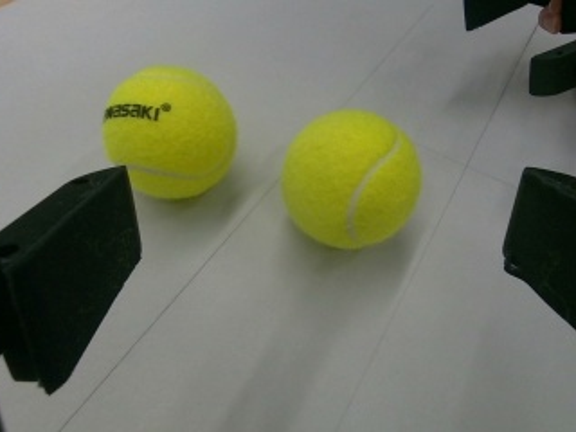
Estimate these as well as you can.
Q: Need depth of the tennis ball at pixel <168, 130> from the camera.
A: 6.8 in.
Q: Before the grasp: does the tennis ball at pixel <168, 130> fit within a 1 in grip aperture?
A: No.
